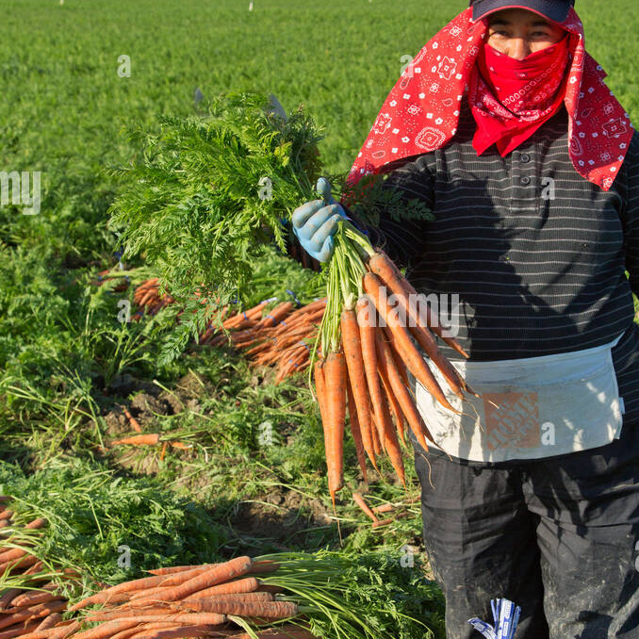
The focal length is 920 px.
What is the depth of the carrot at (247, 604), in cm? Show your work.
Edge pixels: (186, 598), (298, 610)
Real size ~ 31.2 cm
Size in pixels = sqrt((298 - 186)**2 + (610 - 598)**2) = 113 px
Distance = focal length * real size / size in pixels = 920 * 31.2 / 113 = 254.0 cm
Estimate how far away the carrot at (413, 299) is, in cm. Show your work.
Edge pixels: (373, 254), (461, 357)
Real size ~ 30.0 cm
Size in pixels = sqrt((461 - 373)**2 + (357 - 254)**2) = 135 px
Distance = focal length * real size / size in pixels = 920 * 30.0 / 135 = 204.4 cm
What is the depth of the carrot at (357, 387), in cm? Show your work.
Edge pixels: (347, 309), (372, 463)
Real size ~ 37.9 cm
Size in pixels = sqrt((372 - 347)**2 + (463 - 309)**2) = 156 px
Distance = focal length * real size / size in pixels = 920 * 37.9 / 156 = 223.5 cm
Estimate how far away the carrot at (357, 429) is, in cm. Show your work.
Edge pixels: (347, 381), (366, 479)
Real size ~ 25.8 cm
Size in pixels = sqrt((366 - 347)**2 + (479 - 381)**2) = 100 px
Distance = focal length * real size / size in pixels = 920 * 25.8 / 100 = 237.4 cm
